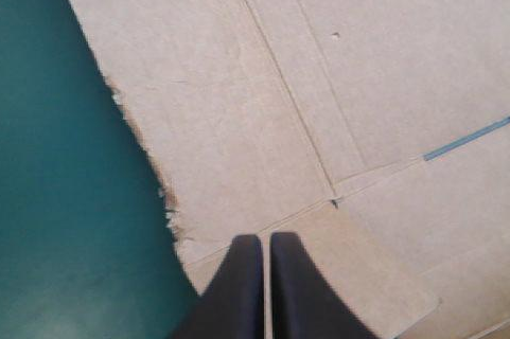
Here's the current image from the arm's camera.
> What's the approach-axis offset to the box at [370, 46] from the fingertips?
The remaining forward travel before the fingers are even with the box at [370, 46] is 8.7in.
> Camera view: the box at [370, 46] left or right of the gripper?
In this image, the box at [370, 46] sits on the gripper's right.
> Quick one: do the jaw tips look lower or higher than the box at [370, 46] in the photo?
In the photo, the jaw tips appear lower than the box at [370, 46].
